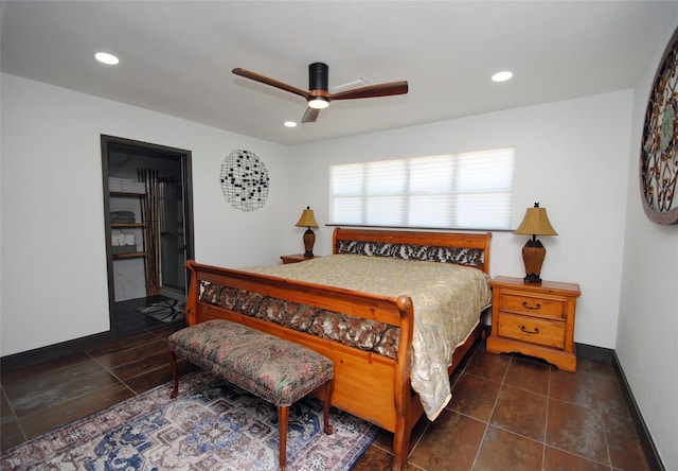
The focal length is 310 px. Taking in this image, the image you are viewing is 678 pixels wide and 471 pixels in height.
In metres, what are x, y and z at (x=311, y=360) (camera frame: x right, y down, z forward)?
(-0.16, 0.73, 1.83)

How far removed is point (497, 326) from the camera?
3.10 meters

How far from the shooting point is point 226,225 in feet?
14.4

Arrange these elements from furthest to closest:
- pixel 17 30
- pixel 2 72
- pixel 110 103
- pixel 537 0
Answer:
pixel 110 103
pixel 2 72
pixel 17 30
pixel 537 0

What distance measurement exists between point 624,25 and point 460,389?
104 inches

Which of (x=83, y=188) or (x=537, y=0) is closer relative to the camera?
(x=537, y=0)

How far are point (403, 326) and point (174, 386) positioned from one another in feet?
6.00

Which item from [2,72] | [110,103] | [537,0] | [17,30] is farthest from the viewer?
[110,103]

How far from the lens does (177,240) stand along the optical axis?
16.9ft

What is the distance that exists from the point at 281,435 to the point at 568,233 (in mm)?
3151

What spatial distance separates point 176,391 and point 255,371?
40.9 inches

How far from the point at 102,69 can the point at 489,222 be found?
397 centimetres

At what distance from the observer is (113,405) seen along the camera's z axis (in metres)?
2.23

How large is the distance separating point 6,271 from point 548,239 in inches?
198

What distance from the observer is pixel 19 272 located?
271 centimetres

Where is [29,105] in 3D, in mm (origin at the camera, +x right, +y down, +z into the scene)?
(-2709, -1134, 2721)

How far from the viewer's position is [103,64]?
2.41 m

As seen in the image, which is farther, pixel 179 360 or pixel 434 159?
pixel 434 159

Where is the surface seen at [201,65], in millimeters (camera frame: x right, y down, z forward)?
(-1057, -1310, 2398)

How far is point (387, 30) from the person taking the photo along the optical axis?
1909mm

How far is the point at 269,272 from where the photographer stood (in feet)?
9.41

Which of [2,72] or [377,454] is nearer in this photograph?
[377,454]

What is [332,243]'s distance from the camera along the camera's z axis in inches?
189
